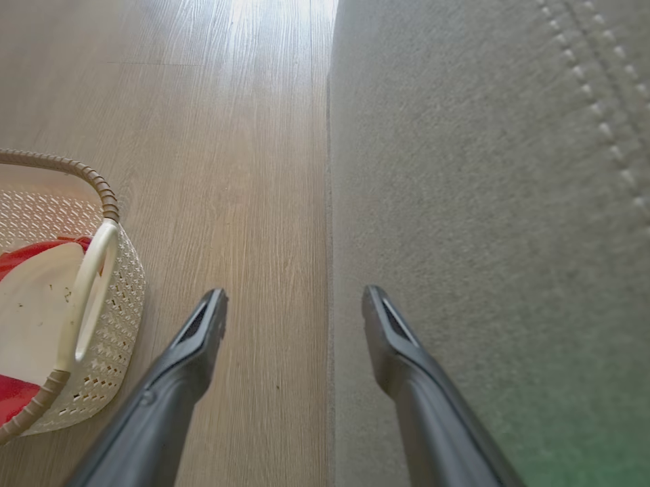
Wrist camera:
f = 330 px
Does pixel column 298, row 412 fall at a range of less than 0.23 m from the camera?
no

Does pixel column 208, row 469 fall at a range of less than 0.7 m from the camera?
yes

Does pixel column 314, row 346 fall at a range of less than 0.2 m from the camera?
no

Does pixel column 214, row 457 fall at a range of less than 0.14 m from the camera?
no

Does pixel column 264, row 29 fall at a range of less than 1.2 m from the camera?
yes

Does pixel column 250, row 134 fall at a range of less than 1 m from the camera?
yes

